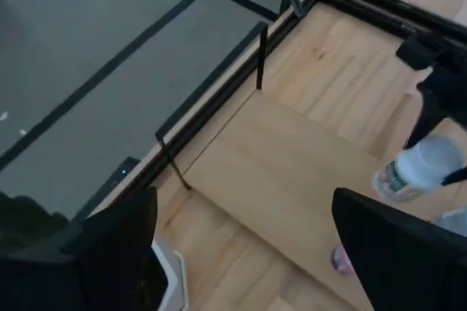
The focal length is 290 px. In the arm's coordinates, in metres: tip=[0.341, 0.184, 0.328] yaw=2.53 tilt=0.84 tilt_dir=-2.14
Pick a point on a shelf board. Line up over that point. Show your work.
Shelf board: at (293, 177)
Where the gripper would land: (244, 279)
Error right in the image ≈ 0.075 m
Error up in the image ≈ 0.132 m
Image right, in the arm's axes = (cos(yaw), sin(yaw)) = (cos(2.53), sin(2.53)) = (-0.819, 0.574)
Image up, in the arm's axes = (-sin(yaw), cos(yaw)) = (-0.574, -0.819)
Move = error right · image right + error up · image up = 0.075 · (-0.819, 0.574) + 0.132 · (-0.574, -0.819) = (-0.137, -0.065) m
New position = tip + move = (0.341, 0.184) + (-0.137, -0.065) = (0.204, 0.119) m
Length of the move = √((-0.137)² + (-0.065)²) = 0.152 m
Lined up to begin with (within 0.02 m)? 0.152 ≥ 0.02, so no
